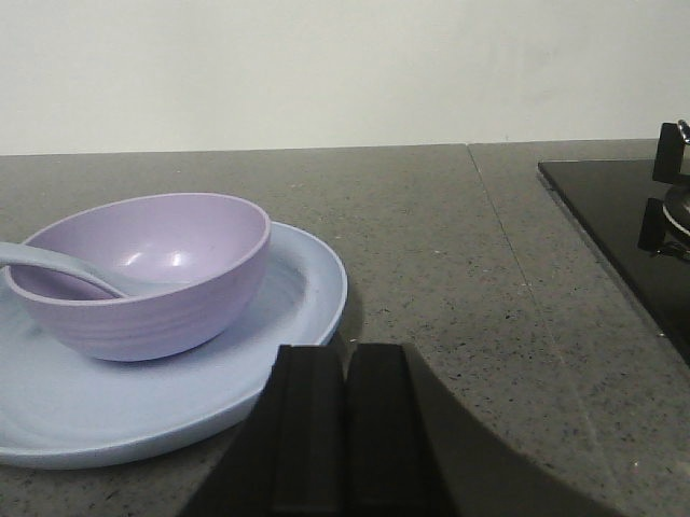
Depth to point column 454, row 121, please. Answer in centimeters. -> Approximately 64.6 cm
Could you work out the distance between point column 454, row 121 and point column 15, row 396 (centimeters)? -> Approximately 53.1 cm
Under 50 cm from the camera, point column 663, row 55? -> No
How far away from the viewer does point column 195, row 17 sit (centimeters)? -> Approximately 62.3 cm
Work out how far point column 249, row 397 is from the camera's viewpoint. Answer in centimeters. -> Approximately 22.2 cm
